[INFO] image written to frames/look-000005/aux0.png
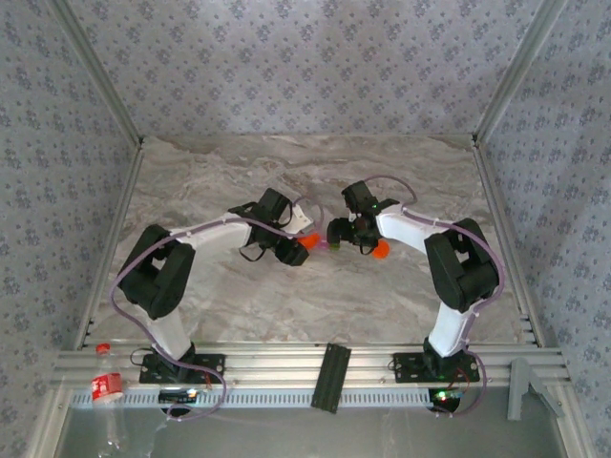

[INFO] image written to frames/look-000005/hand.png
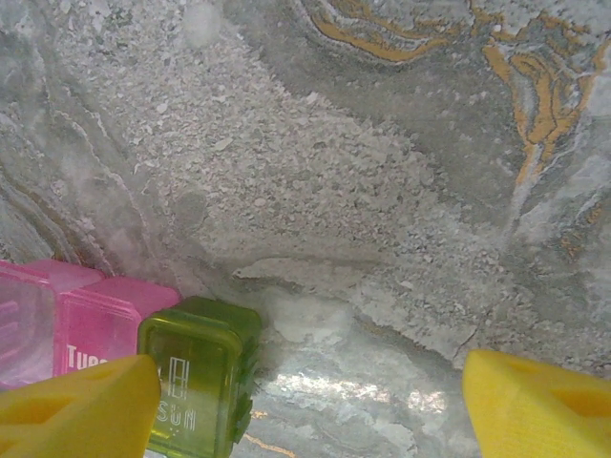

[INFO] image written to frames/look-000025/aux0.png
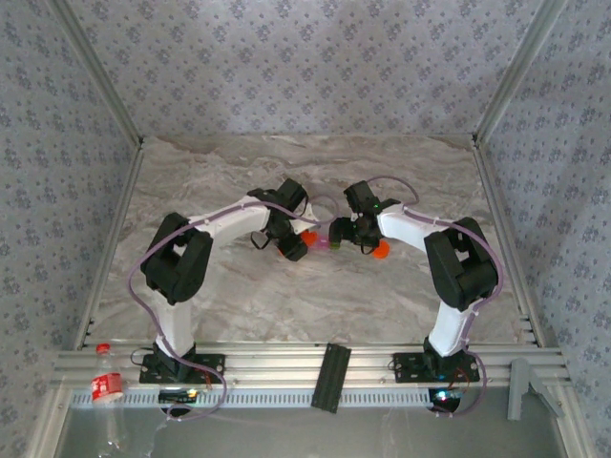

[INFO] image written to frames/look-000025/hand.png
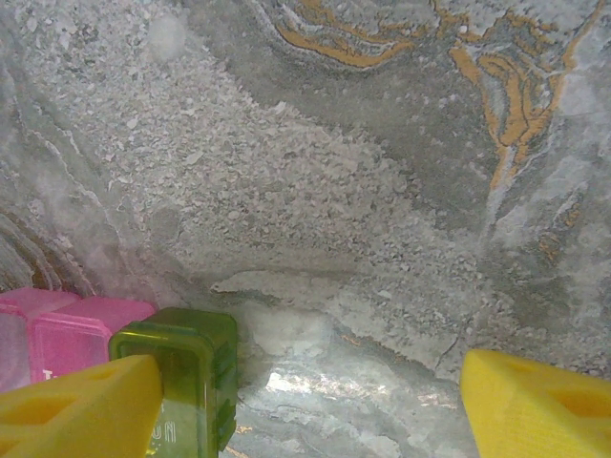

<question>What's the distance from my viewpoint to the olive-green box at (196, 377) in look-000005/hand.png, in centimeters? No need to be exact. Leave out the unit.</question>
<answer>10</answer>
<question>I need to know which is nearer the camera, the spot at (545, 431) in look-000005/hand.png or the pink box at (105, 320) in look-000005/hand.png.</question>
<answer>spot at (545, 431) in look-000005/hand.png</answer>
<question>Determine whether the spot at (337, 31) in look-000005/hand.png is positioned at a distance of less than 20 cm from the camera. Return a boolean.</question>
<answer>true</answer>
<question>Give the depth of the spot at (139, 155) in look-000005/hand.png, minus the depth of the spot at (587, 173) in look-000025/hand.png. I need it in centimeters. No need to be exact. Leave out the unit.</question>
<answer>3</answer>
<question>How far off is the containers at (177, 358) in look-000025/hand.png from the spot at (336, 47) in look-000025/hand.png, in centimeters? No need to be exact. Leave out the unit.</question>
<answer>9</answer>
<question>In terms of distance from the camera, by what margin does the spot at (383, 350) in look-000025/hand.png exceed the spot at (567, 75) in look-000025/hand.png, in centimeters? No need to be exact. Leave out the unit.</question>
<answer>2</answer>
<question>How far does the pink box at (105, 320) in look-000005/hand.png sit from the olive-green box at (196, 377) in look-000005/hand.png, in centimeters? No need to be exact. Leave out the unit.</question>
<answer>3</answer>
